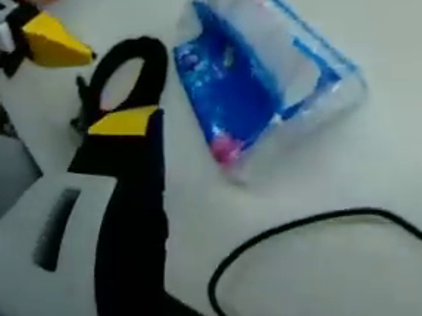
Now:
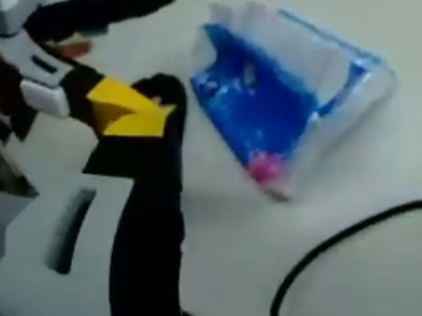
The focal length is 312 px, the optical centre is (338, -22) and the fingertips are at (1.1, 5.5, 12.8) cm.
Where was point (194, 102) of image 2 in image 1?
[174, 71]
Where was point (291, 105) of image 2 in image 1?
[261, 97]
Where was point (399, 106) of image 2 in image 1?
[364, 116]
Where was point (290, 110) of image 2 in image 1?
[259, 102]
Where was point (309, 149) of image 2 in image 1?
[268, 146]
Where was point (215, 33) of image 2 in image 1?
[202, 10]
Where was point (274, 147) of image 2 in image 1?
[238, 134]
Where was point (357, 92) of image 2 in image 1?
[324, 100]
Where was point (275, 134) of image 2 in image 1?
[242, 121]
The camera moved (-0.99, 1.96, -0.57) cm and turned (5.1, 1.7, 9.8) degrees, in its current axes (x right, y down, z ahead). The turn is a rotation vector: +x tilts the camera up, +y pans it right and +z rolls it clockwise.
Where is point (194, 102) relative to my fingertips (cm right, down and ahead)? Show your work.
Same point in image 1: (174, 71)
Lens distortion: significant, but it mostly cancels in the depth
Corrected for the turn = (174, 71) rotated by (-5.1, -1.7, -9.8) degrees = (178, 133)
Parallax in y = 133 − 102 = 31 px
Pixels from centre = 133 − (-22) = 155 px
Depth = (focal length × move down − pixels from centre × move ahead) ÷ parallax = (312 × 1.96 − 155 × (-0.57)) ÷ 31 = (611.52 − (-88.35)) ÷ 31 = 699.87 ÷ 31 = 22.6 cm
Right of the camera ≈ -12.0 cm
Down from the camera ≈ 10.3 cm
From the fingertips = (right, down, depth) − fingertips = (-12.0, 10.3, 22.6) − (1.1, 5.5, 12.8) = (-13.1, 4.8, 9.8) cm
Between the fingers? no
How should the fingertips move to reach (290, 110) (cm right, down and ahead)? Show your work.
Same point in image 1: (259, 102)
Lens distortion: significant, but it mostly cancels in the depth
Corrected for the turn = (259, 102) rotated by (-5.1, -1.7, -9.8) degrees = (271, 150)
Parallax in y = 150 − 110 = 40 px
Pixels from centre = 150 − (-22) = 172 px
Depth = (focal length × move down − pixels from centre × move ahead) ÷ parallax = (312 × 1.96 − 172 × (-0.57)) ÷ 40 = (611.52 − (-98.04)) ÷ 40 = 709.56 ÷ 40 = 17.7 cm
Right of the camera ≈ -2.9 cm
Down from the camera ≈ 8.1 cm
From the fingertips = (right, down, depth) − fingertips = (-2.9, 8.1, 17.7) − (1.1, 5.5, 12.8) = (-4.0, 2.6, 4.9) cm
Between the fingers? no
